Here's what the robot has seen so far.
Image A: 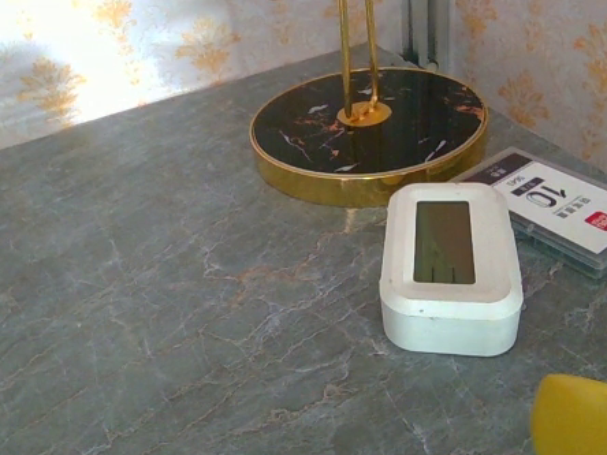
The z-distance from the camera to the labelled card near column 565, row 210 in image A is 26.9 centimetres.
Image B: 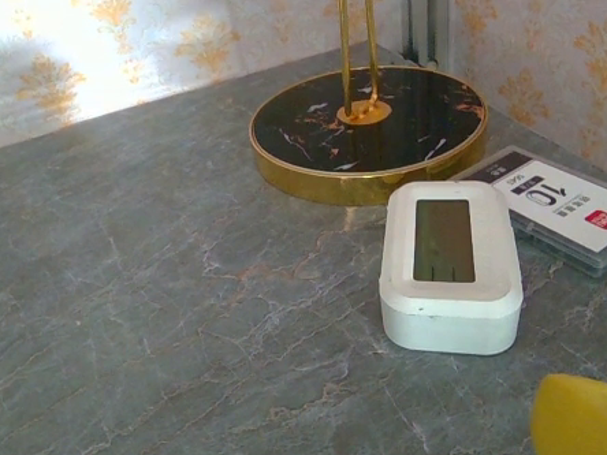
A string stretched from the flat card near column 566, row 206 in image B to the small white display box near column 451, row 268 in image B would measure 8.4 centimetres.
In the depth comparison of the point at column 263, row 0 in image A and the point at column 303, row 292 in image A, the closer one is the point at column 303, row 292 in image A.
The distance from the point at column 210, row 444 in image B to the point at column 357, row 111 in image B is 23.3 centimetres.
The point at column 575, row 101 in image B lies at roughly 39.1 centimetres from the camera.
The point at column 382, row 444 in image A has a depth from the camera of 19.9 centimetres.
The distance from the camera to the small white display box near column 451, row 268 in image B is 22.8 centimetres.
